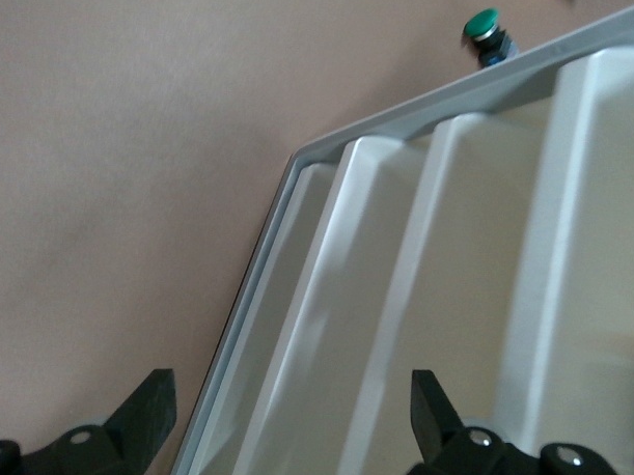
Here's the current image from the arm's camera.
The nearer to the camera, of point (393, 459) and point (67, 458), is point (67, 458).
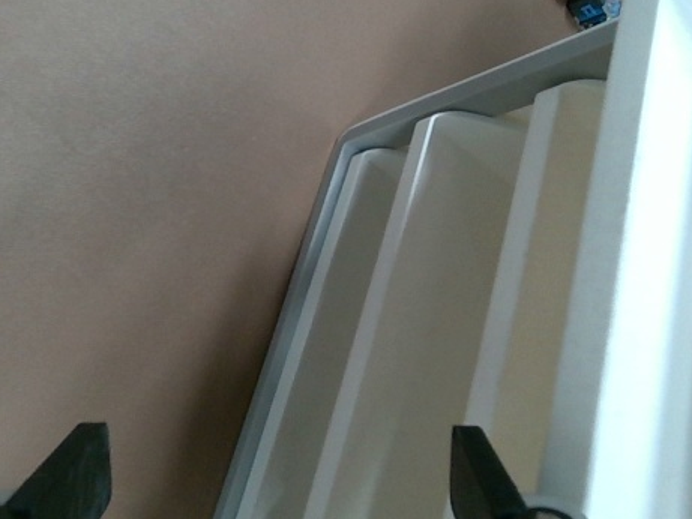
The nearer to the camera, of point (176, 384) and point (541, 42), is point (176, 384).
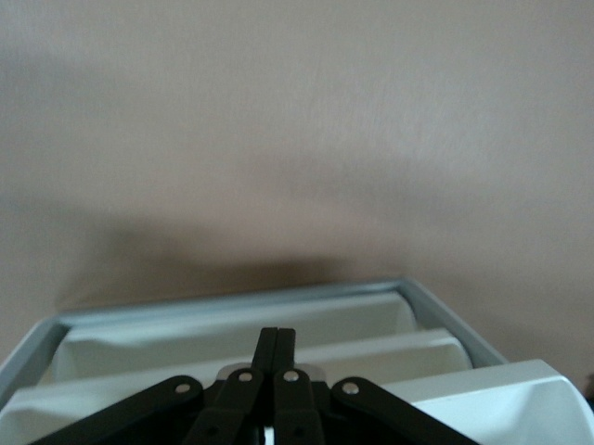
The nearer to the camera, of point (220, 363) and point (363, 56), is point (220, 363).
